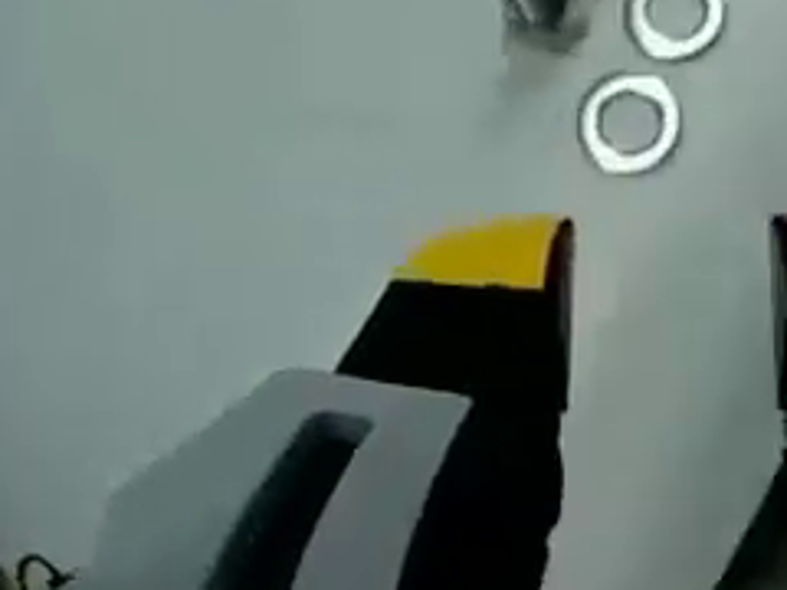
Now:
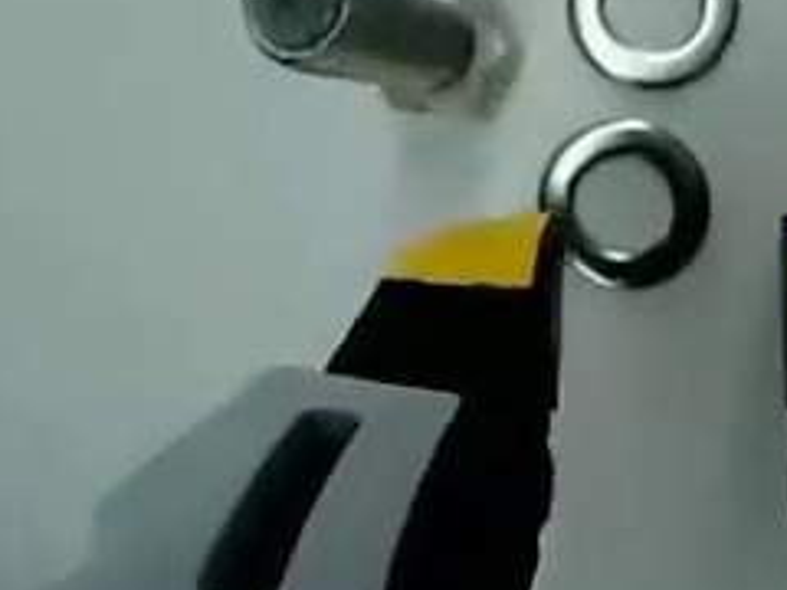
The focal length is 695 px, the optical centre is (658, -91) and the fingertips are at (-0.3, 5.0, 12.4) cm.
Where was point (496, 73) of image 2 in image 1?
[573, 29]
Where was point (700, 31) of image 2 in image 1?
[700, 33]
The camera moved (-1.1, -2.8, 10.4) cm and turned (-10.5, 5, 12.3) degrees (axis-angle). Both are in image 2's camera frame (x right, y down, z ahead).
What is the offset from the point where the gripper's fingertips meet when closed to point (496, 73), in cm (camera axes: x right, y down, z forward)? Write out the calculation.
In image 1: (573, 29)
Lens distortion: small
Corrected for the turn = (573, 29) rotated by (10.5, -5, -12.3) degrees = (527, -76)
Shift in y = -76 - 73 = -149 px
Pixels from centre = -76 - (-91) = 15 px
Depth = (focal length * move down - pixels from centre * move ahead) / shift = (695 * (-2.8) - 15 * 10.4) / (-149) = (-1946 - 156) / (-149) = -2102 / (-149) = 14.1 cm
Right of the camera ~ -3.4 cm
Down from the camera ~ 3.5 cm
From the fingertips = (right, down, depth) - fingertips = (-3.4, 3.5, 14.1) - (-0.3, 5.0, 12.4) = (-3.1, -1.5, 1.7) cm
Between the fingers? no
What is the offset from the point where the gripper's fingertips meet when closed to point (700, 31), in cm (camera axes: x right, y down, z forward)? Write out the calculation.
In image 1: (700, 33)
Lens distortion: small
Corrected for the turn = (700, 33) rotated by (10.5, -5, -12.3) degrees = (651, -100)
Shift in y = -100 - 31 = -131 px
Pixels from centre = -100 - (-91) = -9 px
Depth = (focal length * move down - pixels from centre * move ahead) / shift = (695 * (-2.8) - (-9) * 10.4) / (-131) = (-1946 - (-93.6)) / (-131) = -1852.4 / (-131) = 14.1 cm
Right of the camera = (x - centre x) * depth / focal length = (700 - 658) * 14.1 / 695 = 0.9 cm
Down from the camera = (y - centre y) * depth / focal length = (31 - (-91)) * 14.1 / 695 = 2.5 cm
From the fingertips = (right, down, depth) - fingertips = (0.9, 2.5, 14.1) - (-0.3, 5.0, 12.4) = (1.2, -2.5, 1.7) cm
Between the fingers? no
